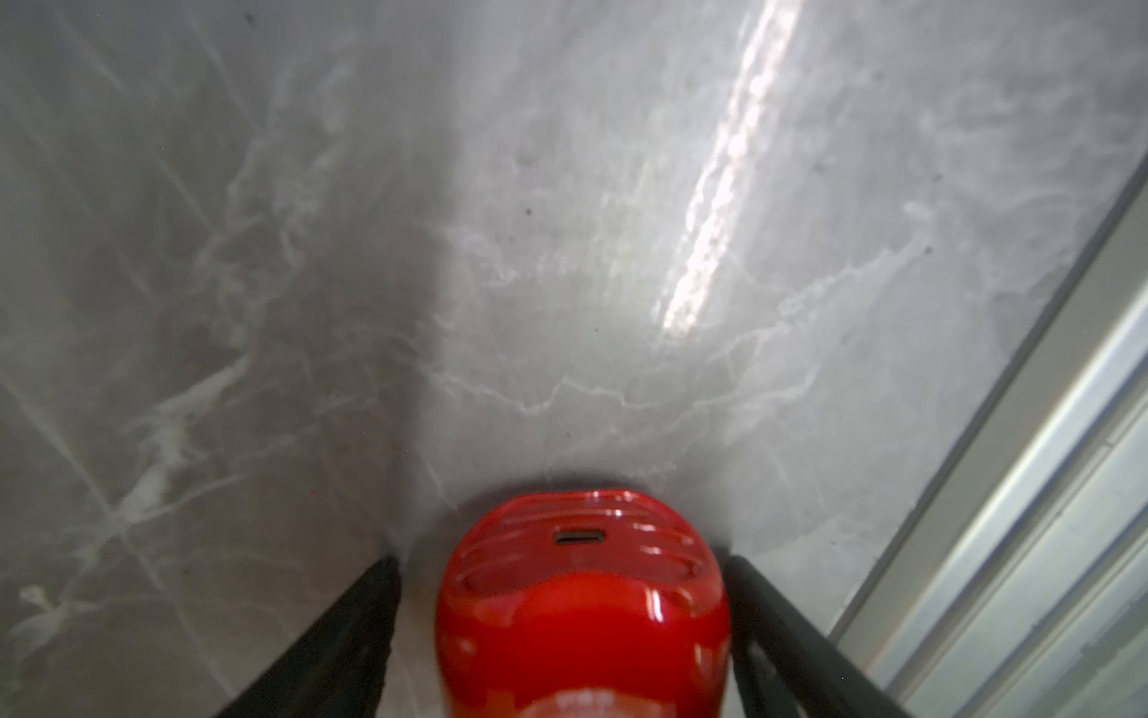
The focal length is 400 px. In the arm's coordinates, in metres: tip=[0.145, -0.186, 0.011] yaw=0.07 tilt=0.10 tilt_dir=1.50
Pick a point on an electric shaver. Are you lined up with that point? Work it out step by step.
Electric shaver: at (581, 596)
Going straight down, the gripper lands at: (562, 573)
Offset right in the image ≈ 0.003 m
Offset up in the image ≈ 0.024 m (measured in the arm's xy plane; from this camera angle, the point appears below the landing spot)
Image right, in the arm's axes = (cos(yaw), sin(yaw)) = (cos(0.07), sin(0.07)) = (0.998, 0.070)
Image up, in the arm's axes = (-sin(yaw), cos(yaw)) = (-0.070, 0.998)
Move = offset right × image right + offset up × image up = 0.003 × (0.998, 0.070) + 0.024 × (-0.070, 0.998) = (0.001, 0.024) m
Goal = tip + move = (0.145, -0.186) + (0.001, 0.024) = (0.146, -0.162) m
Distance to move = √(0.001² + 0.024²) = 0.024 m
Lined up (within 0.02 m)? 0.024 ≥ 0.02, so no
